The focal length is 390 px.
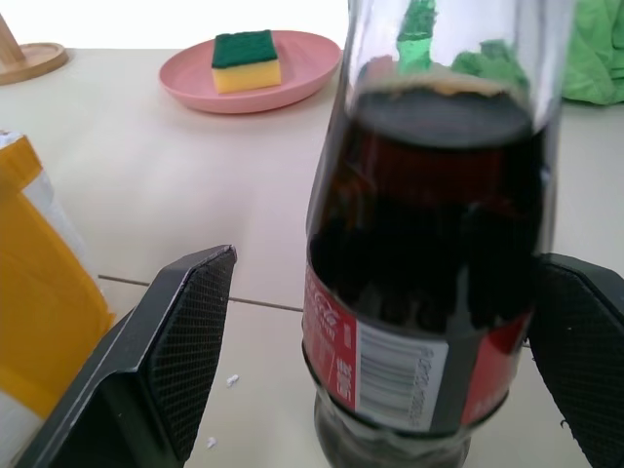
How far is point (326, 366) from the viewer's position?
8.6cm

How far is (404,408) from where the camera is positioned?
0.078 m

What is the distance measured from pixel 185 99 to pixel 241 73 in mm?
61

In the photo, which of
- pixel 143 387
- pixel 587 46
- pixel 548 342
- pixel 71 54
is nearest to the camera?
pixel 143 387

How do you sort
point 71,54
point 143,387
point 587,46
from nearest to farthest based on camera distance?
point 143,387 < point 587,46 < point 71,54

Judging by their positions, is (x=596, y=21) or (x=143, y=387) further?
(x=596, y=21)

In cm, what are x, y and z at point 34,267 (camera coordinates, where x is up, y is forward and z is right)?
(-1.2, 13.4, -9.6)

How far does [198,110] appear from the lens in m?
0.374

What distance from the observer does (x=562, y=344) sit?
0.074 meters

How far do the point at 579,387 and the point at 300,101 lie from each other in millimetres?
349

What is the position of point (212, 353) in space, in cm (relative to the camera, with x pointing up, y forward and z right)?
(-2.5, 8.0, -2.0)

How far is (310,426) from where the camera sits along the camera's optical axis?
0.440 ft

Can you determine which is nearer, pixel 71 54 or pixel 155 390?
pixel 155 390

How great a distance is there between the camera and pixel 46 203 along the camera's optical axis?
14.0 cm

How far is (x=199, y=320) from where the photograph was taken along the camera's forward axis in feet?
0.242

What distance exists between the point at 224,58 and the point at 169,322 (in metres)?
0.374

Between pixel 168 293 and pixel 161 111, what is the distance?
14.23 inches

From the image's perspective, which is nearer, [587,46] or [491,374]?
[491,374]

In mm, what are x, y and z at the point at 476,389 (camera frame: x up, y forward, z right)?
(-31, 76, 34)

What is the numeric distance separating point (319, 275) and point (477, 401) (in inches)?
1.64

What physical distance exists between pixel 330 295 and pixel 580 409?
4.9cm

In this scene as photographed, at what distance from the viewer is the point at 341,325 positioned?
0.250 ft

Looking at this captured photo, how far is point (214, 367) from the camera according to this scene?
0.269 feet
